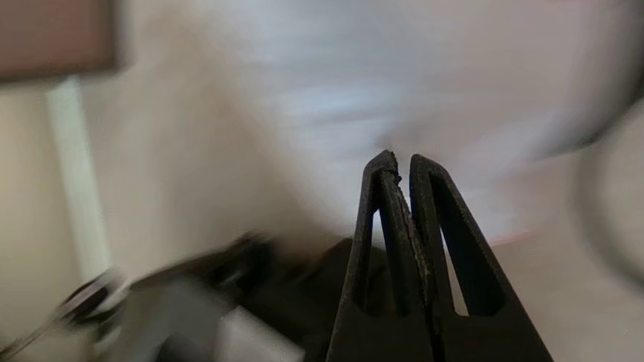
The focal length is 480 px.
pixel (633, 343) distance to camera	47.6 cm.
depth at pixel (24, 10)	66.9 cm.
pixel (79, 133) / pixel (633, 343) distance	98.3 cm.
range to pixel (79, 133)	96.4 cm.
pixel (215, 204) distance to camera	74.7 cm.
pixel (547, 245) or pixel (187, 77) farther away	Pixel (187, 77).
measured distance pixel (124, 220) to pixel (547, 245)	76.8 cm.
